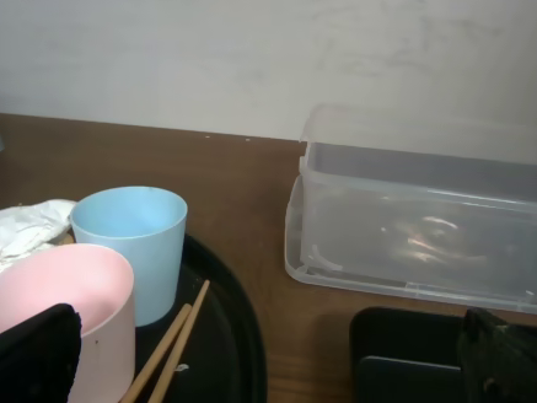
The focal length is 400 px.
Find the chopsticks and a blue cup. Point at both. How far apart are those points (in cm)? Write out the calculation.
Chopsticks: pixel (181, 343), depth ≈ 28.6 cm
Blue cup: pixel (129, 250), depth ≈ 25.3 cm
Difference across the image ≈ 7.7 cm
Depth difference = 28.6 - 25.3 = 3.3 cm
Straight-line distance = √(difference across the image² + depth difference²) = √(7.7² + 3.3²) = 8.4 cm
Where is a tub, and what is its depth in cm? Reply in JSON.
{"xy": [467, 218], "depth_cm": 29.9}
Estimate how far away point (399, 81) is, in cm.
57.9
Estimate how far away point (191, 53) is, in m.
0.590
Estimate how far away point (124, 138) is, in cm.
60.4
